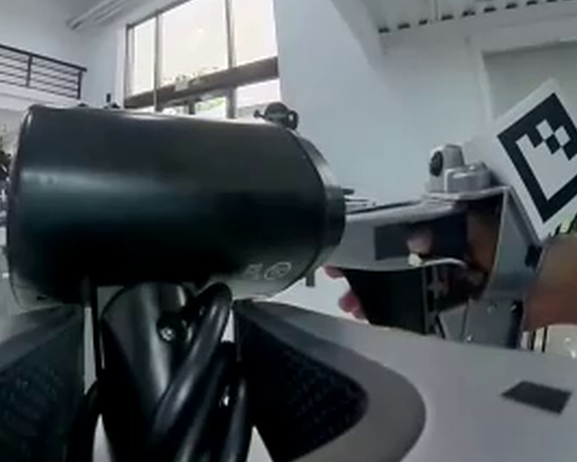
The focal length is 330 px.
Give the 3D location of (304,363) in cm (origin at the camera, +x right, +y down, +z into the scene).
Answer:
(0.5, 3.5, 9.2)

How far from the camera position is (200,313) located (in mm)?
107

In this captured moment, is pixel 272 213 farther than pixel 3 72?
No

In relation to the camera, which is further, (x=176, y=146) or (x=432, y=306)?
(x=432, y=306)

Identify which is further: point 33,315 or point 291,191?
point 291,191

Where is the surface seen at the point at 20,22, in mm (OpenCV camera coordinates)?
(-4366, -3491, 3517)

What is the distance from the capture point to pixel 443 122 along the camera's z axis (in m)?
3.423

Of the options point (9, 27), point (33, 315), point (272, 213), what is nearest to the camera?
point (33, 315)

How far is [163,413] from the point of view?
0.094 meters

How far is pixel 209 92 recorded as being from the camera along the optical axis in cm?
451.5

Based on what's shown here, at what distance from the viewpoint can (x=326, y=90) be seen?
12.073 feet

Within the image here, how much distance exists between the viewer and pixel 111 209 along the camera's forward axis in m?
0.089

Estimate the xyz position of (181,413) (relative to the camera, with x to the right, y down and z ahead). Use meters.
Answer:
(-0.028, 0.057, 0.096)

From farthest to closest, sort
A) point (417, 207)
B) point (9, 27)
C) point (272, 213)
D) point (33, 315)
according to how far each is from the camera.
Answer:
point (9, 27), point (417, 207), point (272, 213), point (33, 315)

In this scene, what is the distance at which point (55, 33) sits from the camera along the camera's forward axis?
4.188m

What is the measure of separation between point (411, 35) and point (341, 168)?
1.641m

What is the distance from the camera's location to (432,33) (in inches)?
129.24

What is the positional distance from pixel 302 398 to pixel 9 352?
7.9 centimetres

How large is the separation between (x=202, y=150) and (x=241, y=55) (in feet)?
15.699

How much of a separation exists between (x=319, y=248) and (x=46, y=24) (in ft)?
22.123

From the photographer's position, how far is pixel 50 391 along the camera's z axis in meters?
0.080

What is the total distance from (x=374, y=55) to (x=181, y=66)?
9.665ft

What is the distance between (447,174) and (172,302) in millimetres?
191
